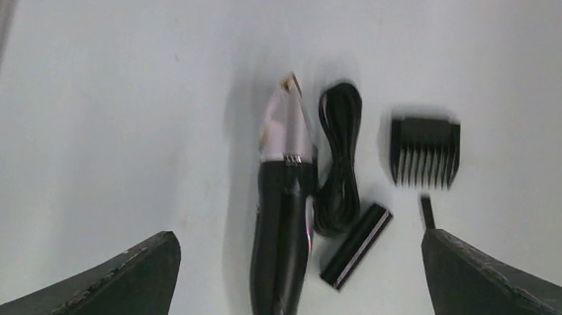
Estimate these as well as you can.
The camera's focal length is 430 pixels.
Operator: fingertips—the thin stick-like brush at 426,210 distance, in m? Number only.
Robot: 0.179
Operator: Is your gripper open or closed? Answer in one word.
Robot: Open
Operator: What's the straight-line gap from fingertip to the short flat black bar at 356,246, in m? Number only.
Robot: 0.147
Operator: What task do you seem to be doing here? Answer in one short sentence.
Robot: I seem to be reaching to pick up one of the small grooming items laid out on a pale surface.
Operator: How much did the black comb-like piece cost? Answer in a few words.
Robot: Can't tell from the photo
